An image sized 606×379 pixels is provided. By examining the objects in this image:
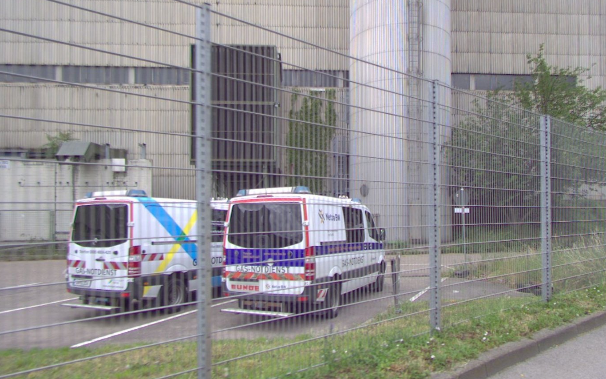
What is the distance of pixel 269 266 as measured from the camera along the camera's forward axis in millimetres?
7897

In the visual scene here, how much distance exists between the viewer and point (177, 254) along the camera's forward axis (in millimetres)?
9406

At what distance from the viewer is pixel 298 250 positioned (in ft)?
25.7

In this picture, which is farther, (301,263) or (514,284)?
(514,284)

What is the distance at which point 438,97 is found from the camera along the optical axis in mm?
4426

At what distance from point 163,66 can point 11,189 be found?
96.7 ft

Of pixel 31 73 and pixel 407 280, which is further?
pixel 407 280

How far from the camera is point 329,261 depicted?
8.38 metres

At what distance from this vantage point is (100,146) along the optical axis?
27.5m

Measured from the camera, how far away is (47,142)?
103ft

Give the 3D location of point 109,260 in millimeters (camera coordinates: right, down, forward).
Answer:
(-3722, 1318, 8620)

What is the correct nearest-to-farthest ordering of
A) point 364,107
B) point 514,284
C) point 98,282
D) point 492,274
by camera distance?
point 364,107 → point 98,282 → point 514,284 → point 492,274

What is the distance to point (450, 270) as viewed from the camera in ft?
49.9

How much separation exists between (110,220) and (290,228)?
1.23 meters

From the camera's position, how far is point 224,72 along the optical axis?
294 cm

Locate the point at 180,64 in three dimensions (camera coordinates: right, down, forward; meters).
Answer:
(-0.75, -0.74, 2.75)

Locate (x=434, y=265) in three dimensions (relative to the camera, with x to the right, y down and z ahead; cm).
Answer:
(524, 290, 1725)

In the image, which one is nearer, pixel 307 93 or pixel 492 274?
pixel 307 93

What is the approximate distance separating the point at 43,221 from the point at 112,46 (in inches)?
38.8

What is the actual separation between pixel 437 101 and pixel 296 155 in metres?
27.5

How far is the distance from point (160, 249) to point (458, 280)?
888 cm

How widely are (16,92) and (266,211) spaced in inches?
1385

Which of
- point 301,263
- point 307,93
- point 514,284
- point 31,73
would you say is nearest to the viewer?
point 31,73
